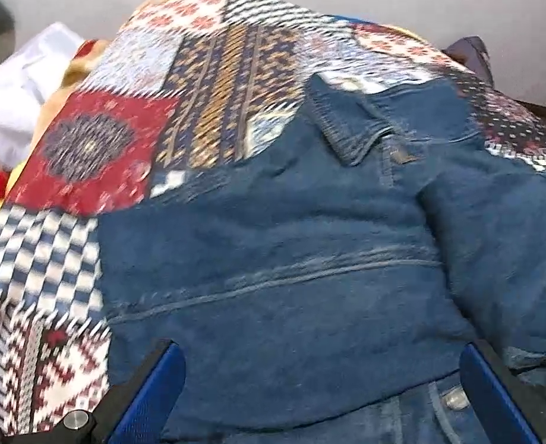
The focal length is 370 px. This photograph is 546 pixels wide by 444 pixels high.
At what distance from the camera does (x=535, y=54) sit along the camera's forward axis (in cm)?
140.3

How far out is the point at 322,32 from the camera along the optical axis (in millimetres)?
577

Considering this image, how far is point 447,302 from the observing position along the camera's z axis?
23.7 centimetres

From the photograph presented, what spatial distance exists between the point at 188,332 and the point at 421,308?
0.16 metres

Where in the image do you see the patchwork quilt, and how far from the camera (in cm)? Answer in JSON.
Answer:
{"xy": [215, 82], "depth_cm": 46.2}

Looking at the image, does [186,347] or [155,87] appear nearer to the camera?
[186,347]

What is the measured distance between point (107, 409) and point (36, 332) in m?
0.23

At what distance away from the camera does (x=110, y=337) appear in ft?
0.83

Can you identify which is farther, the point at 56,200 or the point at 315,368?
the point at 56,200

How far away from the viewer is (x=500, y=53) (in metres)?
1.42

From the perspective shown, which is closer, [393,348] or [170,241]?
[393,348]

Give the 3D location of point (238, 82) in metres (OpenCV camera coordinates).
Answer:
(-0.049, -0.184, 0.459)

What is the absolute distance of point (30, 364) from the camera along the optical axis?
8.72 inches

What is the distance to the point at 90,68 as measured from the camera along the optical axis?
1.549ft

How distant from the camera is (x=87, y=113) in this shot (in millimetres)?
406

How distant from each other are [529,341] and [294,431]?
0.18 metres

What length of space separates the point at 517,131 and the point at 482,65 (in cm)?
115.5

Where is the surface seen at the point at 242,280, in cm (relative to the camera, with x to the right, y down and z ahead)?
(-2.2, 4.1, 25.6)
